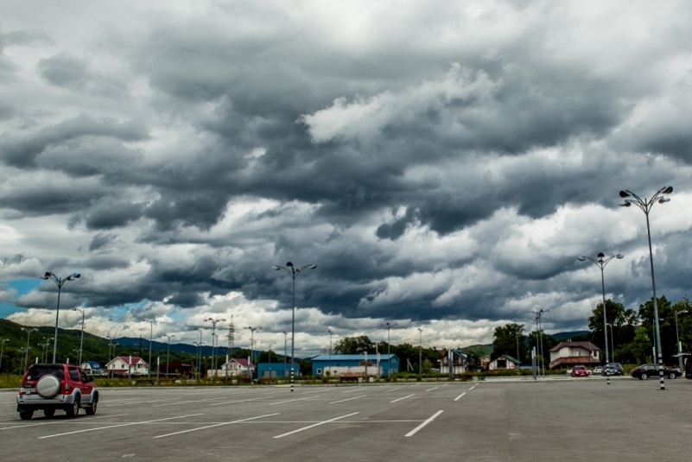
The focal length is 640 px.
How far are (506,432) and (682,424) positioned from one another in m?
4.71

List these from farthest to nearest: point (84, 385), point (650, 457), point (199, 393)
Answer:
point (199, 393), point (84, 385), point (650, 457)

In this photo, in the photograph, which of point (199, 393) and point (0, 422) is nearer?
point (0, 422)

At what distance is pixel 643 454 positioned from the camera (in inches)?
440

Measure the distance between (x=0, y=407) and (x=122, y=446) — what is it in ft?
67.5

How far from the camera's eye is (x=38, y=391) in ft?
71.9

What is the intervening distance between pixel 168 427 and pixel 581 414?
42.0ft

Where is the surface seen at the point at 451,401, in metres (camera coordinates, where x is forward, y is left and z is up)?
(29.41, -4.88, -7.88)

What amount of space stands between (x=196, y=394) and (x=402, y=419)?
3047cm

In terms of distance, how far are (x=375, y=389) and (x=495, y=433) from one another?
3402 centimetres

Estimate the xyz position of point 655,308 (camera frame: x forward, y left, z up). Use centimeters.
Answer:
(4550, -2216, -557)

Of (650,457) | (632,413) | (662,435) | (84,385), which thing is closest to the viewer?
(650,457)

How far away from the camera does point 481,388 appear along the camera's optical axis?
1779 inches

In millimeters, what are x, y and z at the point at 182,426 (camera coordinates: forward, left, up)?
(18969, 4877, -5831)

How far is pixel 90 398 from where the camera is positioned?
24469mm

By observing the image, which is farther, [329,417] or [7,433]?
[329,417]

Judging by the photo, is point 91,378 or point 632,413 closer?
point 632,413

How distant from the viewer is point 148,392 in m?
52.8

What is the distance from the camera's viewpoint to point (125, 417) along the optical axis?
23.0 m

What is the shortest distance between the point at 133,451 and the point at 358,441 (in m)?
4.81

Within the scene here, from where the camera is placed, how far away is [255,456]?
12.1m

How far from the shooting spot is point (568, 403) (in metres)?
25.5

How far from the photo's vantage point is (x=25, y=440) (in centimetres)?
1530
